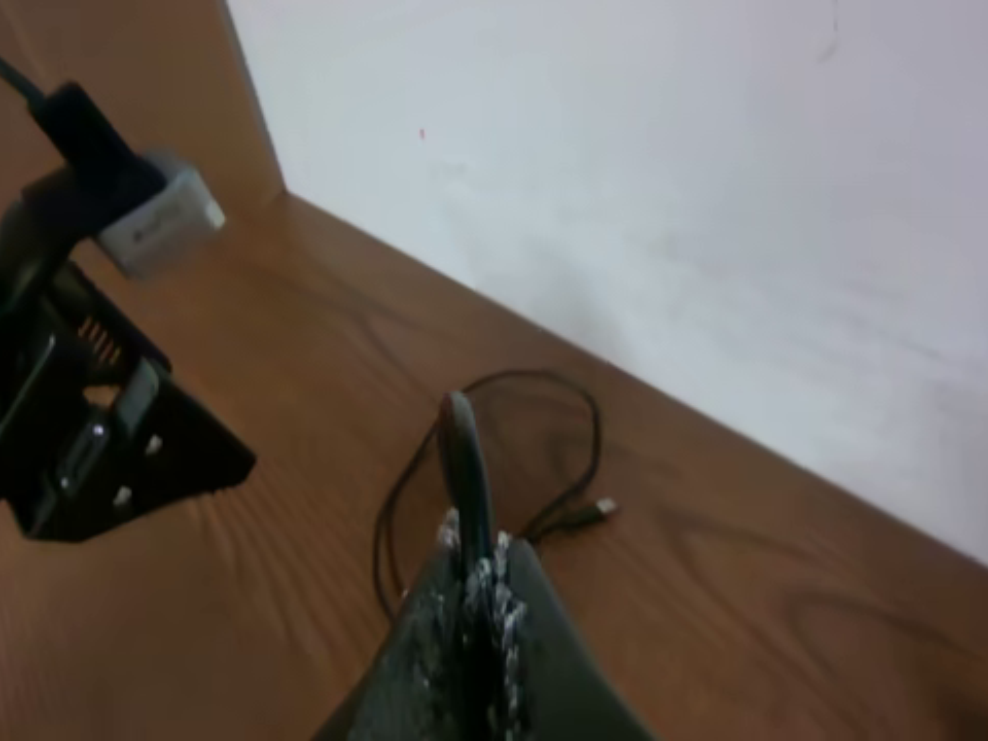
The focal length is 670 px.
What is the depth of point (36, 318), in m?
0.230
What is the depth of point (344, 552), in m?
0.502
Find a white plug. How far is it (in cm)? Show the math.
Pixel: (175, 219)
Endpoints: (100, 246), (202, 180)
Size in the image = sqrt((202 - 100)**2 + (246 - 180)**2) = 121 px
Real size ~ 4.3 cm
Distance from the camera = focal length * real size / size in the image = 670 * 4.3 / 121 = 23.8 cm
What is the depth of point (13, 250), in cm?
23.5
